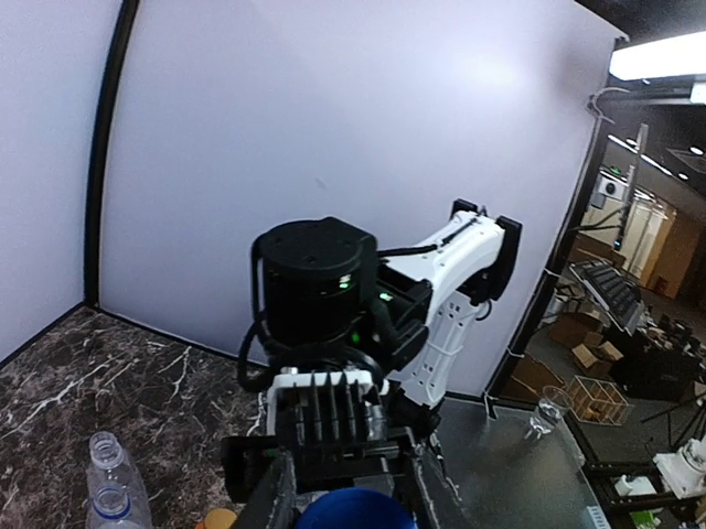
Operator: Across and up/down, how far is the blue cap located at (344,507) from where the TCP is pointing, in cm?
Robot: left: 0.2 centimetres, down: 0.2 centimetres
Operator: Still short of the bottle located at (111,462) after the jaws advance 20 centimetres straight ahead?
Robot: no
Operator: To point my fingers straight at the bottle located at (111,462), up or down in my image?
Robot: down
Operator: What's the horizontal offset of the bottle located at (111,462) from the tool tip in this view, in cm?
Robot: left: 21.3 centimetres
